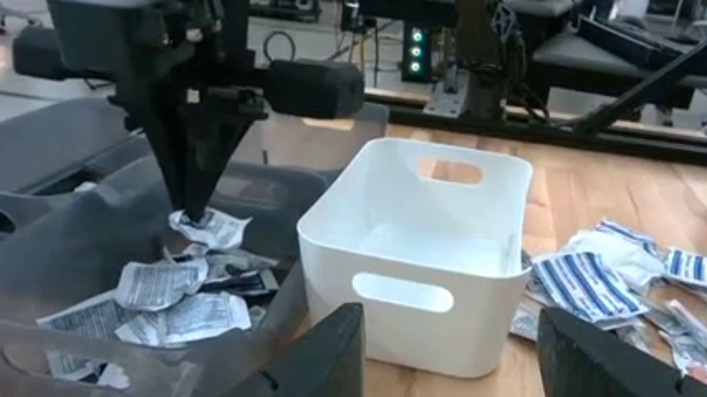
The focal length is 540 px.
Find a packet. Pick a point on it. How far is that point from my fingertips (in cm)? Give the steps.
Where the fingertips would meet: at (458, 328), depth ≈ 11.0 cm
Packet: at (211, 230), depth ≈ 35.1 cm
Ahead = object depth - fingertip depth = 35.1 - 11.0 = 24.1 cm
Right of the fingertips ≈ -14.0 cm
Down from the fingertips ≈ -2.2 cm
Total distance = √(ahead² + right² + down²) = √(24.1² + (-14.0)² + (-2.2)²) = 28.0 cm
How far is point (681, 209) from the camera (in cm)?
59.1
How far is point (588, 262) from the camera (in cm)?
43.3
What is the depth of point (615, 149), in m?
0.734
